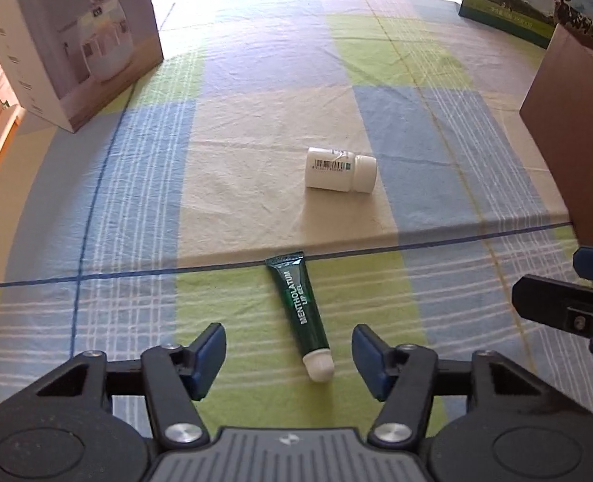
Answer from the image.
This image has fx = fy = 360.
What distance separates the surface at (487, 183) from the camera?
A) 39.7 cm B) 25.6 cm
B
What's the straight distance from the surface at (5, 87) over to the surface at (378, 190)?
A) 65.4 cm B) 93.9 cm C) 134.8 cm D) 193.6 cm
C
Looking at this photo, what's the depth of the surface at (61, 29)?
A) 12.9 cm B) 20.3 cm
B
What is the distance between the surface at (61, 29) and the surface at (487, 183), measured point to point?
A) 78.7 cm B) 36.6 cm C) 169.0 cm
B
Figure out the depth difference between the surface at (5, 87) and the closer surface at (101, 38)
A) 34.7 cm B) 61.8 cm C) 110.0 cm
B
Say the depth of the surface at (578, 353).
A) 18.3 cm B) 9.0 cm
A
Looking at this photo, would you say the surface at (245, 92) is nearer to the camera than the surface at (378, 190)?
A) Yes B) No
B
